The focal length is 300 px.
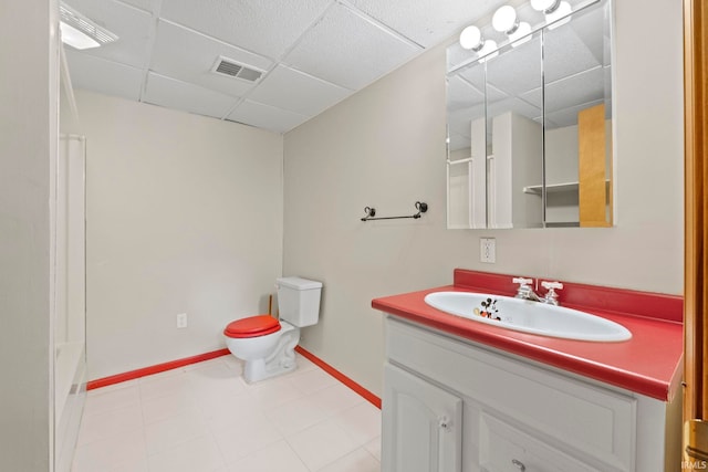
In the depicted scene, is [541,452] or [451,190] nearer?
[541,452]

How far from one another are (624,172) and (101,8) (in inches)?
88.2

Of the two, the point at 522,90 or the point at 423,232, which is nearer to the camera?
the point at 522,90

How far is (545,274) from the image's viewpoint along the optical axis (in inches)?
47.9

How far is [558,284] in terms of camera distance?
1110 millimetres

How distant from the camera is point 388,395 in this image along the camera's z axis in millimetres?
1169

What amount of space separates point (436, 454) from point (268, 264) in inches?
91.1

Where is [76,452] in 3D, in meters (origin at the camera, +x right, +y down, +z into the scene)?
(-1.42, 1.11, 1.53)

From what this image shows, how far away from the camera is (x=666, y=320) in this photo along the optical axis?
921mm

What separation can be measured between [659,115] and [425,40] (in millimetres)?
1088

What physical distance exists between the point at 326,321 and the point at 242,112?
6.18ft

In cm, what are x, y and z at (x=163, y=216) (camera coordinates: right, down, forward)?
(-155, -16, 242)

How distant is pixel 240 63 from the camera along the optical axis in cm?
179

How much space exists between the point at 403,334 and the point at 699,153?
908 millimetres

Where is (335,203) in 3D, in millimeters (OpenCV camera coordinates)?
(-145, -255, 2359)

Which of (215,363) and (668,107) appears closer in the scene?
(668,107)

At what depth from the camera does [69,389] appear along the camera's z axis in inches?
53.7

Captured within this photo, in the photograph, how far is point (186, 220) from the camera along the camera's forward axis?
2.52 metres

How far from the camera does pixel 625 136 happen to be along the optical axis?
40.2 inches

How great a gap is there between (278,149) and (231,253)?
1.14 metres

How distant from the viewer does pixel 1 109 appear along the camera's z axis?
2.27 ft

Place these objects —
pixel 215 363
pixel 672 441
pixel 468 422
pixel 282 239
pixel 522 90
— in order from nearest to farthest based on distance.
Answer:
pixel 672 441
pixel 468 422
pixel 522 90
pixel 215 363
pixel 282 239

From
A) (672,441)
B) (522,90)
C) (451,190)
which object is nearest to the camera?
(672,441)
